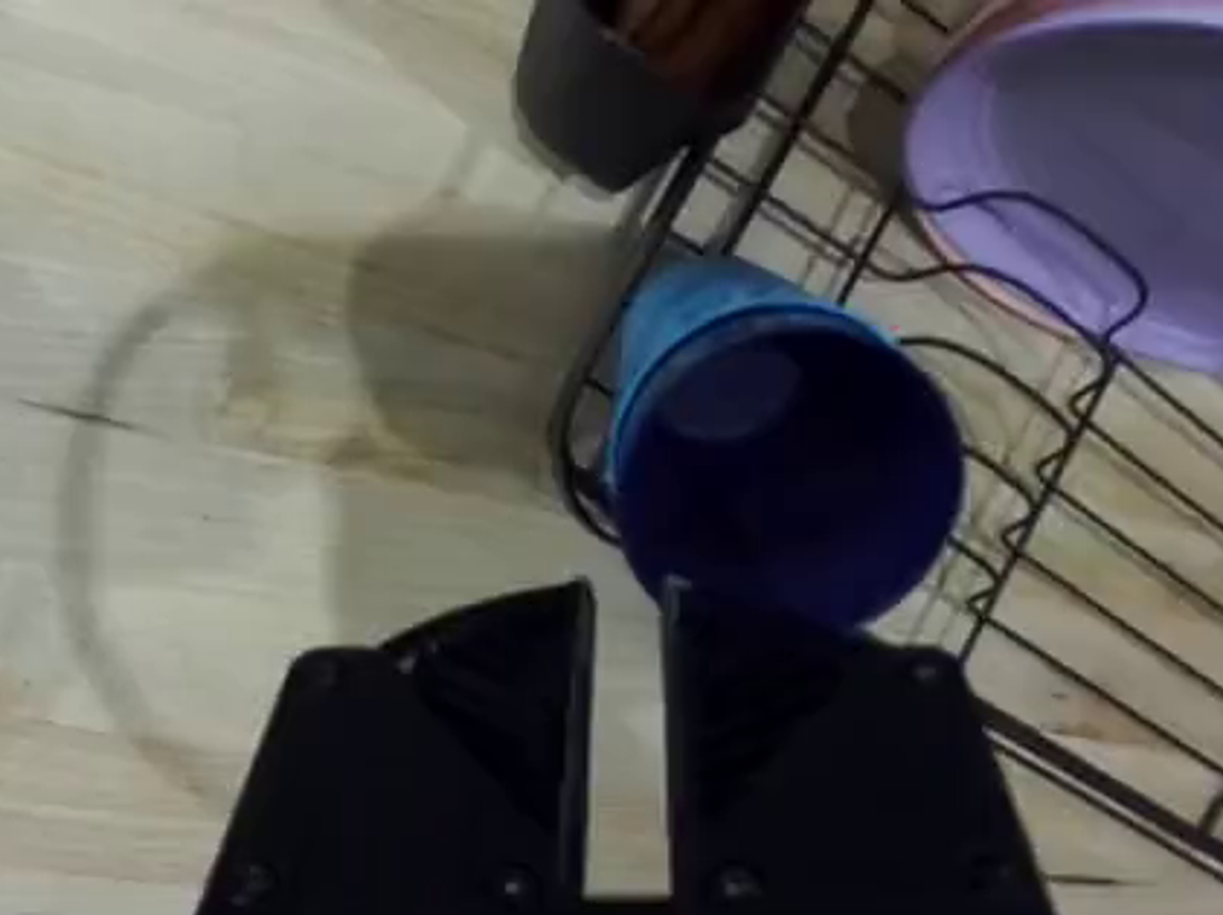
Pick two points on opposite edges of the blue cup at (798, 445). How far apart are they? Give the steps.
Physical span ≈ 7.9 cm
Endpoints: (615, 412), (964, 475)
Apparent span = √((964 - 615)² + (475 - 412)²) = 355 px
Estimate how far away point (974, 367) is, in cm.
39.3
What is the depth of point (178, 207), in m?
0.310
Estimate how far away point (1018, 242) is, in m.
0.366
